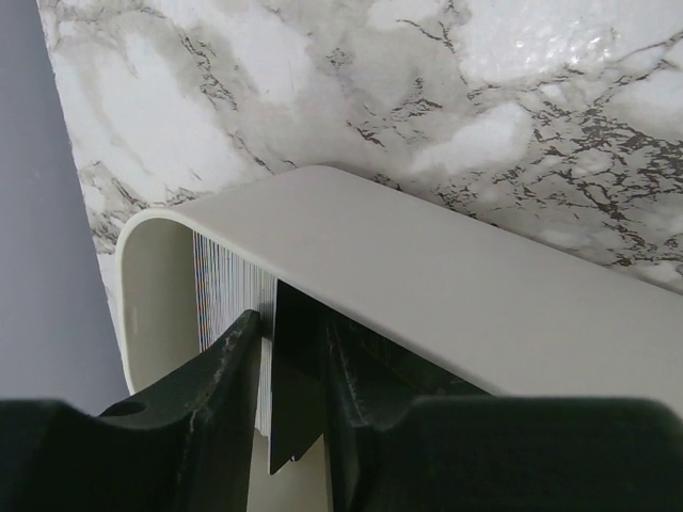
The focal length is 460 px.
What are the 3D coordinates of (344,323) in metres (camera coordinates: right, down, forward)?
(0.000, 0.019, 0.127)

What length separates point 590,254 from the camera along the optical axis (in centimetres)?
14.5

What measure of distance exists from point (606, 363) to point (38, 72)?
0.351 meters

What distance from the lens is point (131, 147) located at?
24.4 centimetres

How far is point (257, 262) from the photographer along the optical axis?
0.114 meters

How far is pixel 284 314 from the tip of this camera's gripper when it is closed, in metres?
0.012

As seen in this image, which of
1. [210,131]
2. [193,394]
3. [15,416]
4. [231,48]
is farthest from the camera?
[210,131]

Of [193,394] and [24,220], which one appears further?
[24,220]

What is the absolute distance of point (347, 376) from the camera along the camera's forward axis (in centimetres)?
9.0

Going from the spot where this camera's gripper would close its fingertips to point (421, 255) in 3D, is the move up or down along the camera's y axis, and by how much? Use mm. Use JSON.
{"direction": "up", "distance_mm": 21}

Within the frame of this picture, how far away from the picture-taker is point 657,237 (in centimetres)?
13.5

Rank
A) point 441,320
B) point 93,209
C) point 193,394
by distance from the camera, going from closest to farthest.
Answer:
point 193,394, point 441,320, point 93,209

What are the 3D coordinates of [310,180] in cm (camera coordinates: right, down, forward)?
(-1.1, -2.6, 16.0)

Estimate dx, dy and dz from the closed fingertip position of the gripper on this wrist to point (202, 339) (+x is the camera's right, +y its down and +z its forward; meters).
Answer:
(-0.038, 0.011, 0.024)

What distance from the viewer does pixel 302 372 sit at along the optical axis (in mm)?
151

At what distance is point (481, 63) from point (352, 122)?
4.9cm

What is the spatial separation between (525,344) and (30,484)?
3.80 inches

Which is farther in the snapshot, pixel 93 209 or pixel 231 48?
pixel 93 209

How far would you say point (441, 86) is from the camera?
0.151 metres

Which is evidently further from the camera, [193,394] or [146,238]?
[146,238]

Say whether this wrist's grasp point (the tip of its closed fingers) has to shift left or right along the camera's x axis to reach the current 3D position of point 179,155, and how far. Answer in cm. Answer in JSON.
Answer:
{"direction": "left", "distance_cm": 6.5}

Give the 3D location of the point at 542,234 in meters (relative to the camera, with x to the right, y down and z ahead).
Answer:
(0.064, -0.007, 0.151)

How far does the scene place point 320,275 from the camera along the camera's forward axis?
0.366 ft

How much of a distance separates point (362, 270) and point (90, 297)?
0.314m

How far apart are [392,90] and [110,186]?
18.9 cm

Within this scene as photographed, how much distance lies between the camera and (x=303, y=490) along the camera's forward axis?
168 mm

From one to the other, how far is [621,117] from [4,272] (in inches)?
13.84
